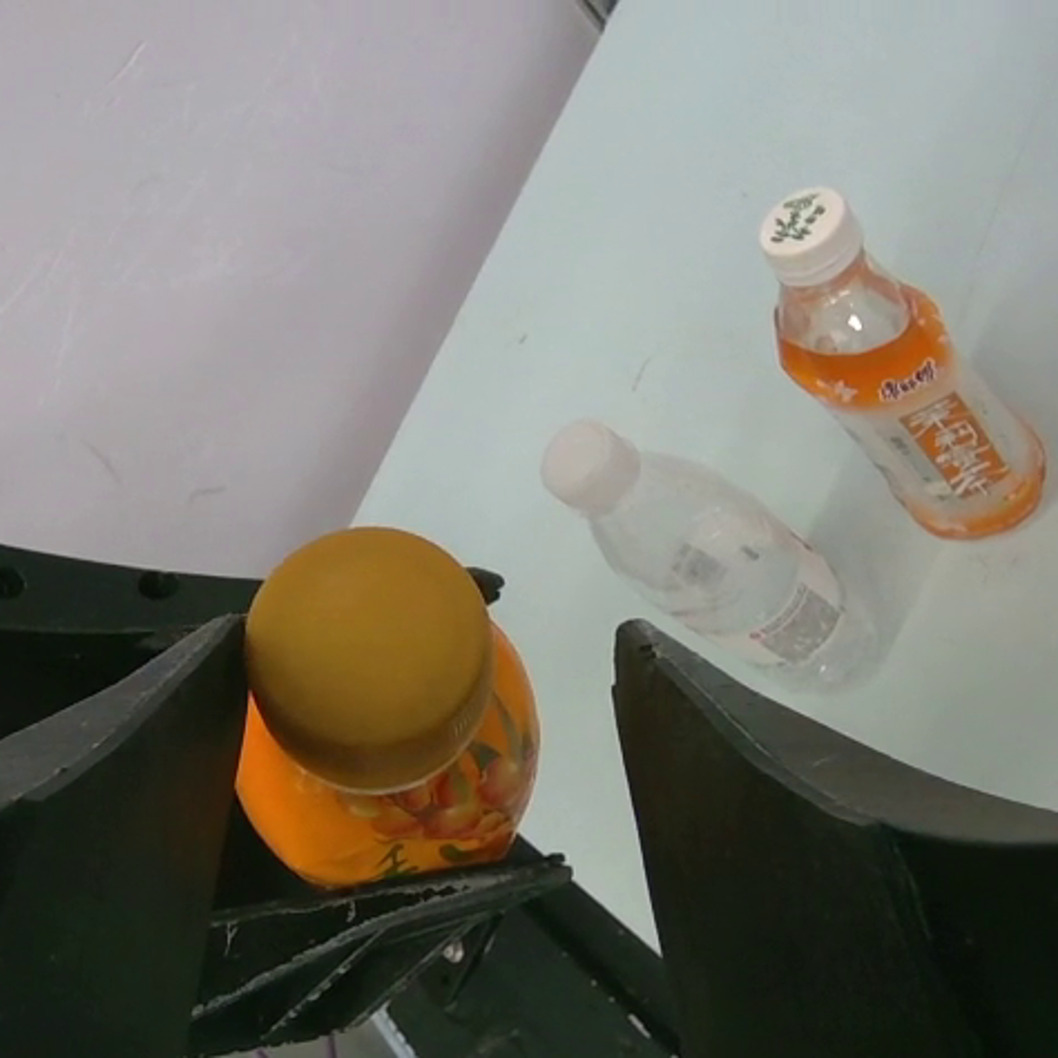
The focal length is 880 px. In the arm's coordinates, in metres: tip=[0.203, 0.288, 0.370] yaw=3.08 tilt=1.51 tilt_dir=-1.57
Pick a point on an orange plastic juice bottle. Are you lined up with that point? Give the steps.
Orange plastic juice bottle: at (864, 344)
Where the gripper would land if lowered vertically: (429, 640)
Offset right in the picture ≈ 0.049 m
Offset up in the picture ≈ 0.159 m
Picture right, in the arm's axes = (cos(yaw), sin(yaw)) = (cos(3.08), sin(3.08)) = (-0.998, 0.062)
Picture up, in the arm's axes = (-sin(yaw), cos(yaw)) = (-0.062, -0.998)
Move = offset right · picture right + offset up · picture up = 0.049 · (-0.998, 0.062) + 0.159 · (-0.062, -0.998) = (-0.059, -0.156) m
Target = tip + move = (0.203, 0.288) + (-0.059, -0.156) = (0.144, 0.132) m
Length of the move = √((-0.059)² + (-0.156)²) = 0.167 m
Lined up (within 0.02 m)? 0.167 ≥ 0.02, so no
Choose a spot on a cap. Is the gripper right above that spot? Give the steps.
Cap: at (811, 235)
Where the gripper would land if lowered vertically: (429, 640)
Offset right in the picture ≈ 0.054 m
Offset up in the picture ≈ 0.174 m
Picture right, in the arm's axes = (cos(yaw), sin(yaw)) = (cos(3.08), sin(3.08)) = (-0.998, 0.062)
Picture up, in the arm's axes = (-sin(yaw), cos(yaw)) = (-0.062, -0.998)
Move = offset right · picture right + offset up · picture up = 0.054 · (-0.998, 0.062) + 0.174 · (-0.062, -0.998) = (-0.065, -0.170) m
Target = tip + move = (0.203, 0.288) + (-0.065, -0.170) = (0.138, 0.118) m
Length of the move = √((-0.065)² + (-0.170)²) = 0.182 m
Lined up (within 0.02 m)? 0.182 ≥ 0.02, so no
